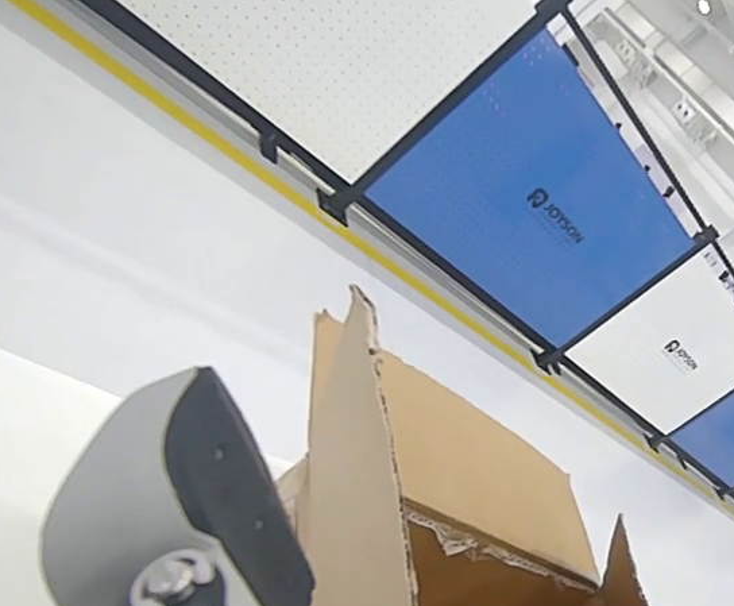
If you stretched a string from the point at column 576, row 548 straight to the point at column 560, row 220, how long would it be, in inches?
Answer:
95.4 inches
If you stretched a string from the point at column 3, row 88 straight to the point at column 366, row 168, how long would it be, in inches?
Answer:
45.3 inches
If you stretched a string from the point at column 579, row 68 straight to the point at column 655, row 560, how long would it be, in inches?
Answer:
87.0 inches
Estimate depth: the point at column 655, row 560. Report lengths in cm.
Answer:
275.3 centimeters
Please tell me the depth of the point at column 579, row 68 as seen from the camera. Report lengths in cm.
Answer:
238.8 centimeters
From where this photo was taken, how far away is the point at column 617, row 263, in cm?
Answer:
293.5 centimeters
